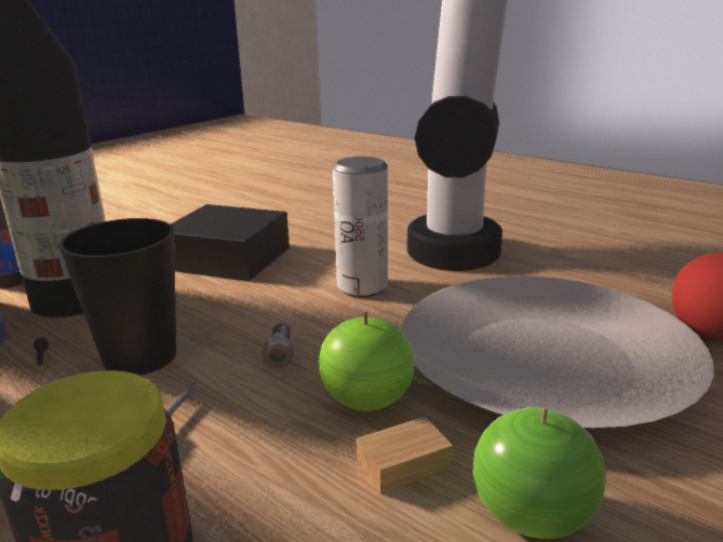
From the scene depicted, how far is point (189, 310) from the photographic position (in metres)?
0.624

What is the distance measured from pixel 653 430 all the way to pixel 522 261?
301 mm

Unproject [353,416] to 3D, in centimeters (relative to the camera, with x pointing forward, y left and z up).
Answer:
(46.3, 0.6, -10.6)

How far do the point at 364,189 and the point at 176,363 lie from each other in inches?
9.08

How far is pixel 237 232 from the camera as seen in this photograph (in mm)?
688

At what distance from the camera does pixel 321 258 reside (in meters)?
0.739

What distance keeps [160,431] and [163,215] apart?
63.9cm

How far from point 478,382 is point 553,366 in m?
0.068

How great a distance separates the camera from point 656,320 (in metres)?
0.548

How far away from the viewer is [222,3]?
1517 mm

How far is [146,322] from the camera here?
49.8 centimetres

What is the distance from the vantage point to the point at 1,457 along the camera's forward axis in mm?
278

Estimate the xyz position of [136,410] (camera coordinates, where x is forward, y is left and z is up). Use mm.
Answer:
(305, 110, -68)

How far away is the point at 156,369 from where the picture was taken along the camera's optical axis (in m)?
0.523

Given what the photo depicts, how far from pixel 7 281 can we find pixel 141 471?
48.5cm

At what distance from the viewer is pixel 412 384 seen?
0.499m

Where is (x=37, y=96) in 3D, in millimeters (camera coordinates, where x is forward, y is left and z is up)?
(537, 278, 150)
